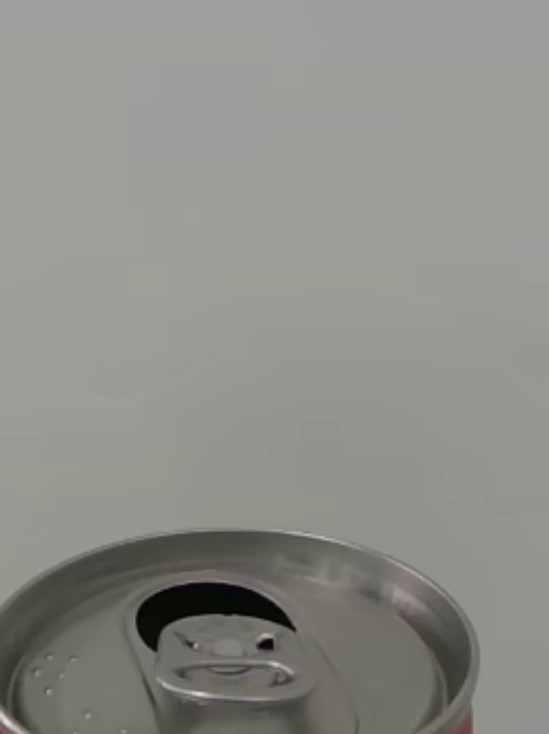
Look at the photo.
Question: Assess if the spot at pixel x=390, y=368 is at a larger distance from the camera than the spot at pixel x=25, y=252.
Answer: no

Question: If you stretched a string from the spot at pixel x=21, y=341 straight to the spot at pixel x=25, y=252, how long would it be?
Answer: The distance from the spot at pixel x=21, y=341 to the spot at pixel x=25, y=252 is 5 centimeters.

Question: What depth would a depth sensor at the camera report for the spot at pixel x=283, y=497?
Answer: The spot at pixel x=283, y=497 is at a depth of 41 centimeters.

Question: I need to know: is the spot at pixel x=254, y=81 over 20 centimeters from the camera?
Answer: yes

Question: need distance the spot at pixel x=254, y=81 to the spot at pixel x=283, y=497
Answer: The spot at pixel x=283, y=497 lies at a distance from the spot at pixel x=254, y=81 of about 20 centimeters.

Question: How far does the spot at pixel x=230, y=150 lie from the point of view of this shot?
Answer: The distance between the camera and the spot at pixel x=230, y=150 comes out to 44 centimeters.

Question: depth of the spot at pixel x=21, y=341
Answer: By my estimate, the spot at pixel x=21, y=341 is 48 centimeters from the camera.

